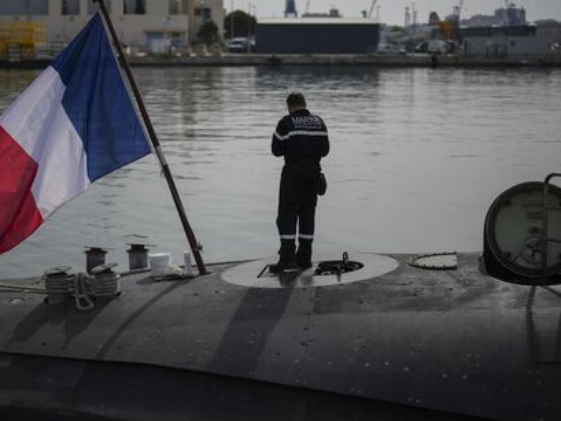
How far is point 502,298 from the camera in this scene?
9.94 m

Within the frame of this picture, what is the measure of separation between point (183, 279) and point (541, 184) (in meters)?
4.01

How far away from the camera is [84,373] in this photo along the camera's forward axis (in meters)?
10.2

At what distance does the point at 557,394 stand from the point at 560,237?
6.28 ft

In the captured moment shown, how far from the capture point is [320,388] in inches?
367

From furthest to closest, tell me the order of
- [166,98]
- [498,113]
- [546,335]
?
[166,98] > [498,113] > [546,335]

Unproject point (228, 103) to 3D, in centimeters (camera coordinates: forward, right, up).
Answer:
(6522, -329, 676)

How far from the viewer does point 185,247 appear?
22.4 m

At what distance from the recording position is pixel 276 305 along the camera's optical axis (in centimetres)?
1035

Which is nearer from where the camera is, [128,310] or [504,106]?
[128,310]

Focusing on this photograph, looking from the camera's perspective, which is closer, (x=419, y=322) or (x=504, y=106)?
(x=419, y=322)

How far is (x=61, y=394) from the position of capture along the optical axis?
10.1 meters

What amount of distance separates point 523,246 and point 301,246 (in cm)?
248

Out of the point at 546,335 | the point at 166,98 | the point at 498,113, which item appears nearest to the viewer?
the point at 546,335

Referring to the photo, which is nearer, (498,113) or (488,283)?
(488,283)

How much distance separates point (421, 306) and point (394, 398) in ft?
3.75

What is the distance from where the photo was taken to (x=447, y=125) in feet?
168

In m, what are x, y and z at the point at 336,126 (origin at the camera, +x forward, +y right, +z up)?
(49.83, 2.69, 4.02)

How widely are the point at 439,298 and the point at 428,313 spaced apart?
324mm

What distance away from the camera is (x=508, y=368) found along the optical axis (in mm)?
9134

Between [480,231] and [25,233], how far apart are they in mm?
15826

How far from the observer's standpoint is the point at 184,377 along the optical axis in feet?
32.3

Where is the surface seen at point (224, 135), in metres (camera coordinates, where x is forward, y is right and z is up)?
(45.09, -2.45, 3.29)
